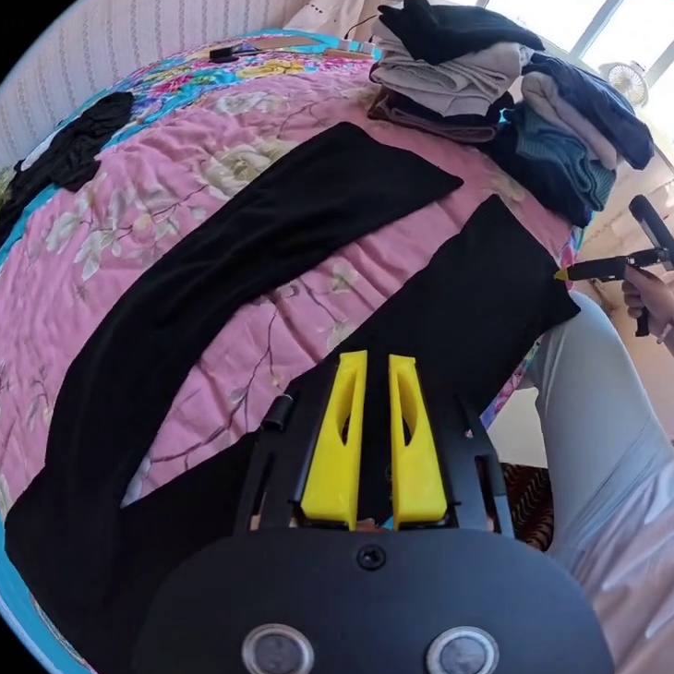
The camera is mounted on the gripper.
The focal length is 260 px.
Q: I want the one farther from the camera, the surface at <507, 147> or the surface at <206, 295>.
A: the surface at <507, 147>
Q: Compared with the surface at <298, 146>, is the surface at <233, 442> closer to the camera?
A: yes
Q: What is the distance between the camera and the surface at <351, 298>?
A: 11.8 inches
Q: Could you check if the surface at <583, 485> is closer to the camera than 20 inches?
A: yes
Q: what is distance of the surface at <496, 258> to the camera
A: 12.9 inches
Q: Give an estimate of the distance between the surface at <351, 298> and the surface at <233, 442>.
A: 7.9 inches
